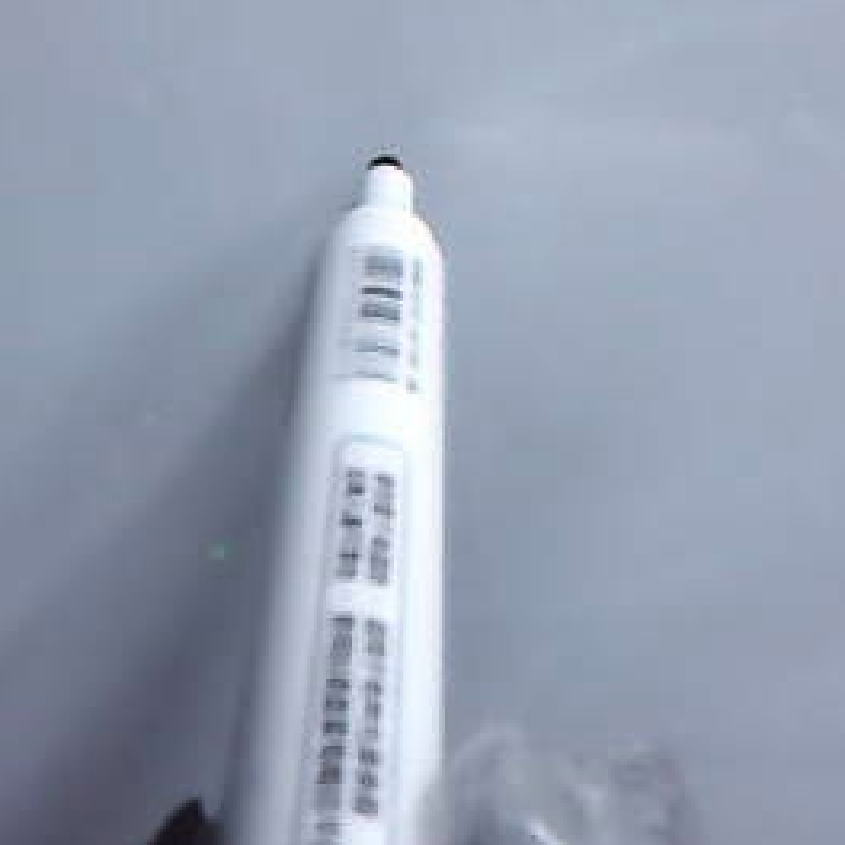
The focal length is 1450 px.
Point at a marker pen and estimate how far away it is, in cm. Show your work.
Pixel: (340, 590)
Edges: (272, 597), (444, 616)
Size in the image = √((444 - 272)² + (616 - 597)²) = 173 px
Physical size ≈ 1.3 cm
Distance from the camera = focal length × physical size / size in the image = 1450 × 1.3 / 173 = 10.9 cm
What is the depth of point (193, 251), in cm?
18.7
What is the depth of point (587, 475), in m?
0.186
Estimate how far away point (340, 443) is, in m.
0.118
